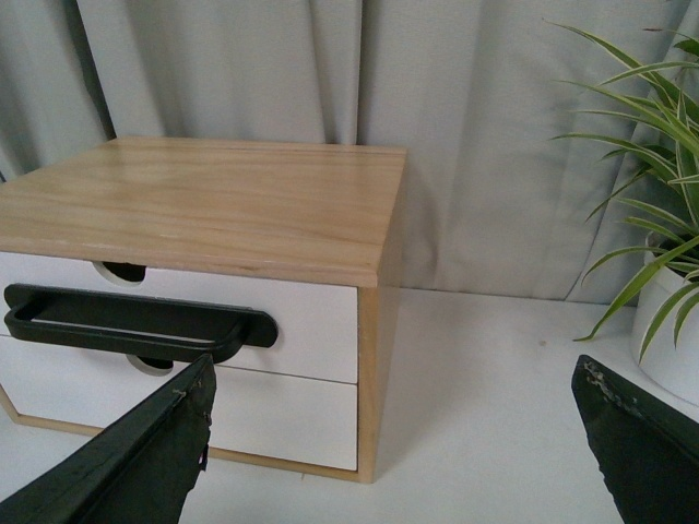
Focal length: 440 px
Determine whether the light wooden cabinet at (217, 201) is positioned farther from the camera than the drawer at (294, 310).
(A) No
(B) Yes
B
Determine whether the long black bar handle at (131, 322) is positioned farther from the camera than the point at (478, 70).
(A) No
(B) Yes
A
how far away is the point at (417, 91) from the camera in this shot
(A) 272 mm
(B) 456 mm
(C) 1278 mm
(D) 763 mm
B
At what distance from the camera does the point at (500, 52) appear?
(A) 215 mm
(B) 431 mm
B
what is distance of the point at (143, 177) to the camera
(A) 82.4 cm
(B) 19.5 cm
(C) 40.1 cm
C
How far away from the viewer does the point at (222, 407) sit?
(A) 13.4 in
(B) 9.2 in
A
